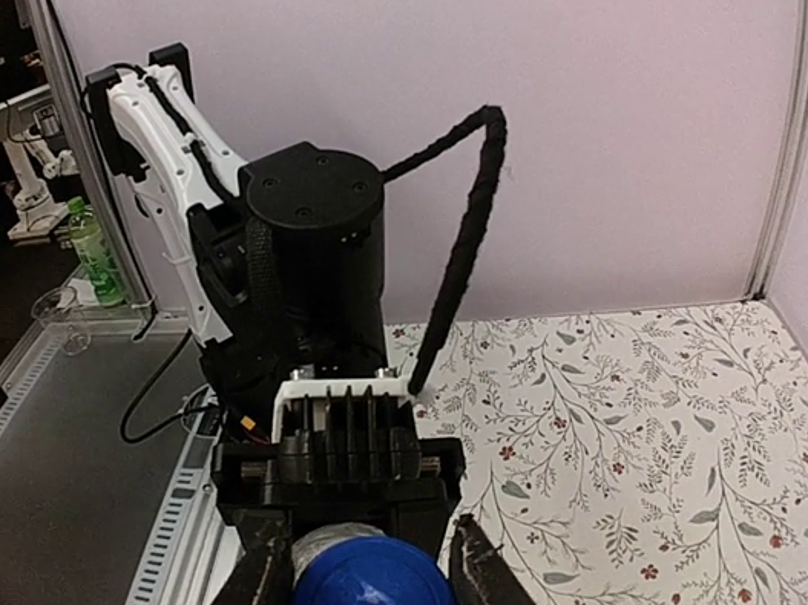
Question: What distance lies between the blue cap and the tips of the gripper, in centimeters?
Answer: 1.5

